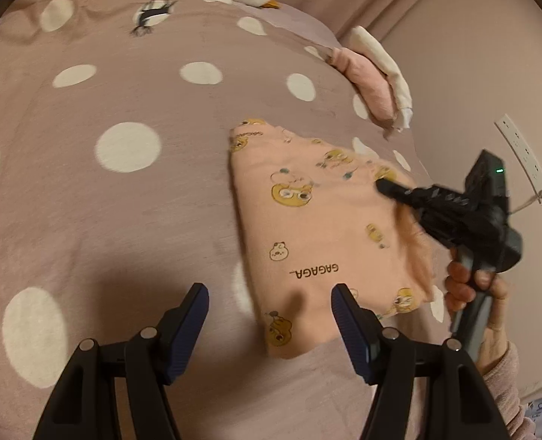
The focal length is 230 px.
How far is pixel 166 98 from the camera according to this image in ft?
0.784

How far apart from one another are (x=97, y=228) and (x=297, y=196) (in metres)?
0.163

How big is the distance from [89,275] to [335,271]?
0.586 feet

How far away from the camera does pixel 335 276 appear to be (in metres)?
0.163

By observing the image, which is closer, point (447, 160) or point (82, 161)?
point (82, 161)

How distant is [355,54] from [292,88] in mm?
215

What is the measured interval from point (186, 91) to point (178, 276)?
24.5 centimetres

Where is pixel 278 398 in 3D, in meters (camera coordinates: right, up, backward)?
(0.005, -0.130, -0.132)

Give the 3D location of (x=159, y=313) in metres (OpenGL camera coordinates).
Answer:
(-0.074, -0.061, -0.131)

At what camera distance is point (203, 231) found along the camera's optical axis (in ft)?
0.584

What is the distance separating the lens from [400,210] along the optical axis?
21.9cm

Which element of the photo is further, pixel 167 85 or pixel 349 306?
pixel 167 85

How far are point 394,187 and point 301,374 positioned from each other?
7.88 inches

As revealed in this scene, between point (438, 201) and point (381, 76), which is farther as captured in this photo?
point (381, 76)

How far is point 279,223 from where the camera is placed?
177 millimetres

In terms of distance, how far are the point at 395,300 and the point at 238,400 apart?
0.150m

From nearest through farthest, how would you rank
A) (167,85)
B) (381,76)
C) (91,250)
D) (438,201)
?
(91,250) < (438,201) < (167,85) < (381,76)

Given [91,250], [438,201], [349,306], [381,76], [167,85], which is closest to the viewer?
[349,306]

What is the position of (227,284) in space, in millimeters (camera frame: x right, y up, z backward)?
(-32, -48, -165)

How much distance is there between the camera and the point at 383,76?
0.441 m

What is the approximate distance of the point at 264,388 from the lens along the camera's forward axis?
133mm

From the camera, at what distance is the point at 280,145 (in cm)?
23.7

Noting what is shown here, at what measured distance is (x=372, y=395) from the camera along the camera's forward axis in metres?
0.164
